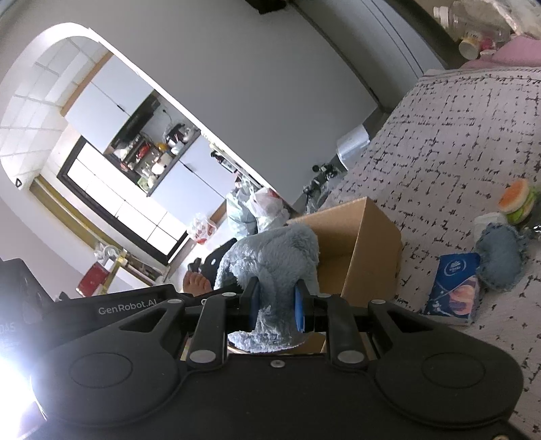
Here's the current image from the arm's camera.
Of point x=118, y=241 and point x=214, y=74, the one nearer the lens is point x=214, y=74.
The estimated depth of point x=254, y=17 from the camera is 3.5 feet.
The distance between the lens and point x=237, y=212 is 5.3 feet.
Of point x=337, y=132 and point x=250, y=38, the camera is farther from point x=337, y=132.
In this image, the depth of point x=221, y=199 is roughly 8.3 feet.
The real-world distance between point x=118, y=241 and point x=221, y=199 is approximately 4.8 feet.
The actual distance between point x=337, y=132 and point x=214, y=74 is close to 2.6 feet.
